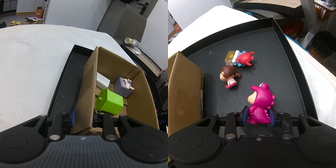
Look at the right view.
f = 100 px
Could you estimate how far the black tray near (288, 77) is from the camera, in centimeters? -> Roughly 17.6 centimeters from the viewpoint.
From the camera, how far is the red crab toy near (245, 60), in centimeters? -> I'd say 17.9 centimeters.
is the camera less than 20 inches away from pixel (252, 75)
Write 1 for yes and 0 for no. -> 1
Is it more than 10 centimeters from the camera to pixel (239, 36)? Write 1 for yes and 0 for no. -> 1
